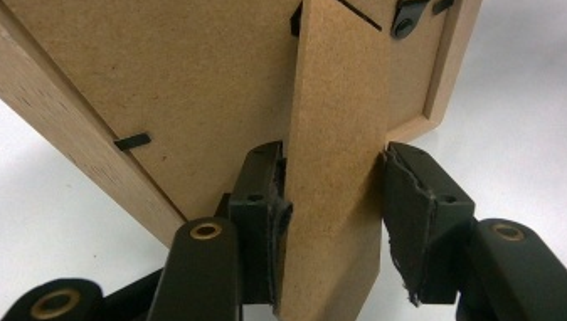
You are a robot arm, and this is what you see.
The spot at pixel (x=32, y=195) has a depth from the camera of 16.0 centimetres.
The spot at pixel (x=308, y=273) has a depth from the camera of 8.1 centimetres.
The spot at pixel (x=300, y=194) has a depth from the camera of 7.7 centimetres.
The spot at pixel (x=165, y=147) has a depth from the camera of 10.2 centimetres.
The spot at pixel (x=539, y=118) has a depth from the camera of 15.9 centimetres.
